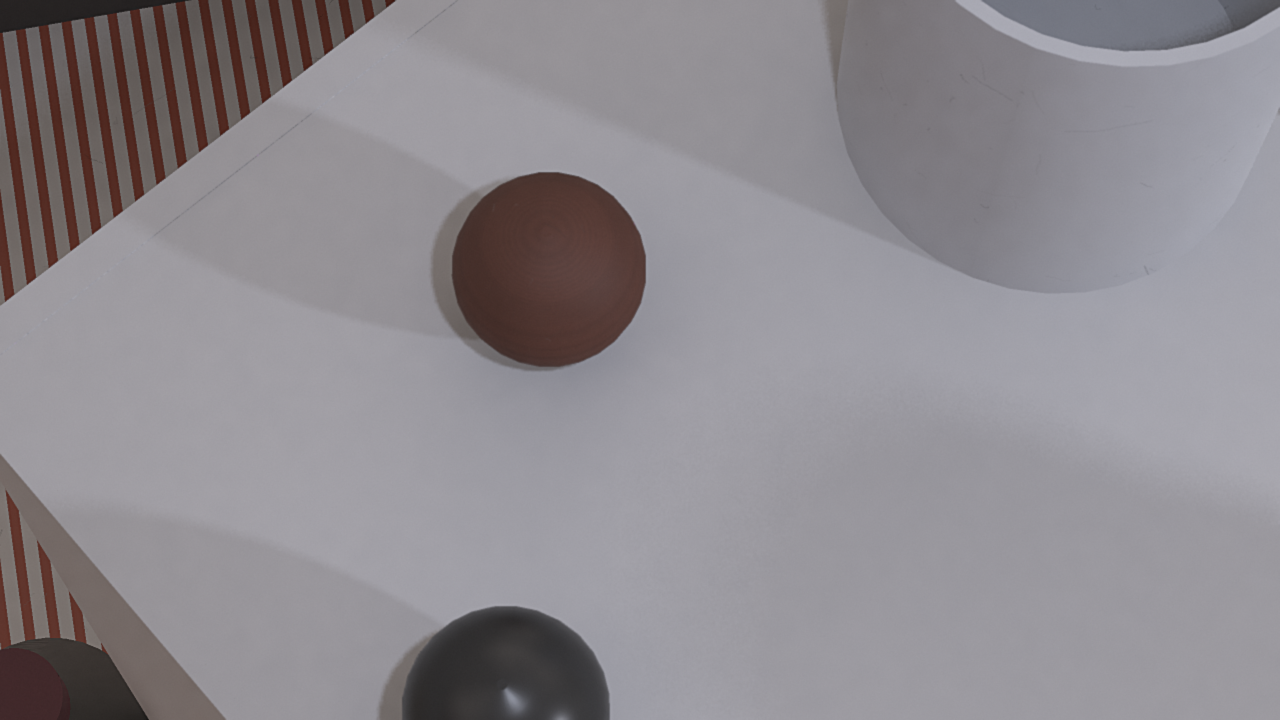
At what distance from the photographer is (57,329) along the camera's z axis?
2.151 feet

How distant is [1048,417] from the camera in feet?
2.130

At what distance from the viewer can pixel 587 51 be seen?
0.678 metres

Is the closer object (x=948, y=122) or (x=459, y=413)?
(x=948, y=122)

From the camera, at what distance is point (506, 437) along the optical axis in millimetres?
647

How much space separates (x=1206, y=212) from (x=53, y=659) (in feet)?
1.398

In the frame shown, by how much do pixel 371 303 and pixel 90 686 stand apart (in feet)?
1.013

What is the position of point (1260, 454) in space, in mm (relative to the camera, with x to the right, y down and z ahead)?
(128, 20, 646)

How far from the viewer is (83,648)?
948 mm

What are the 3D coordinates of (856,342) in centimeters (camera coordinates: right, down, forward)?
(4.5, -0.4, 65.5)

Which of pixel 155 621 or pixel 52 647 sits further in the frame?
pixel 52 647

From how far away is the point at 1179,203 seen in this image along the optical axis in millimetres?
624

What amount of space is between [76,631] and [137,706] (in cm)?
15.0

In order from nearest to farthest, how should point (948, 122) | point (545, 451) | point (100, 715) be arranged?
1. point (948, 122)
2. point (545, 451)
3. point (100, 715)

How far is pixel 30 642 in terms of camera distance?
3.118 feet

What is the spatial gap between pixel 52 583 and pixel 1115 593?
547 mm

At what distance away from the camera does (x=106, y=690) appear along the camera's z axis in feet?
3.059
